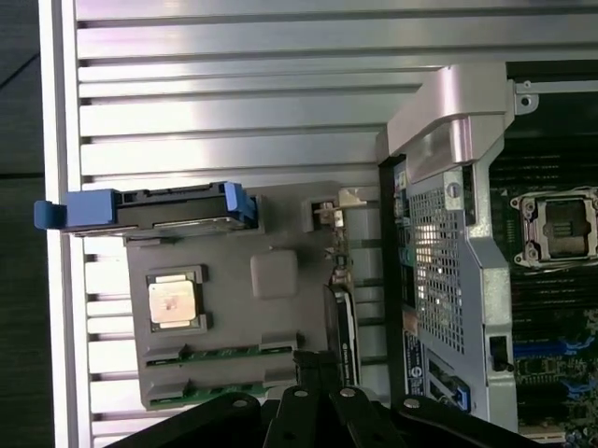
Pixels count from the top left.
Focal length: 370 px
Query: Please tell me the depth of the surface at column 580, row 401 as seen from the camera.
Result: Approximately 359 mm.
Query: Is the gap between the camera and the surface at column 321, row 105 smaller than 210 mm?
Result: No.
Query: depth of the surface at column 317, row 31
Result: Approximately 379 mm.
